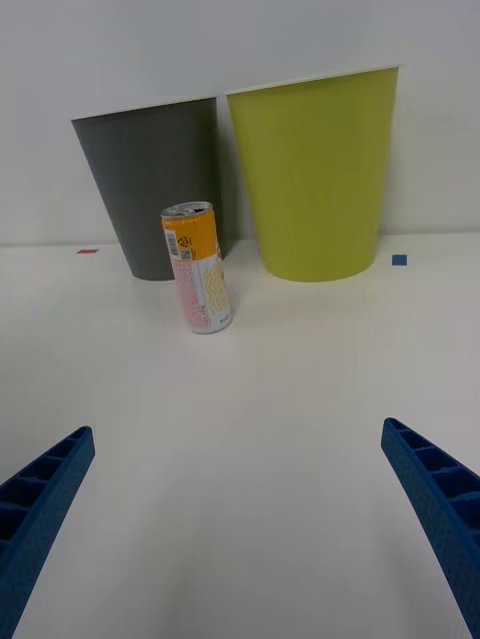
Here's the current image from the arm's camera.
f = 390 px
Edge to edge, the can spans 5.2 centimetres.
The longest measurement of the can is around 14.3 centimetres.
Along the camera's viewing axis, the can is 39.2 centimetres out.
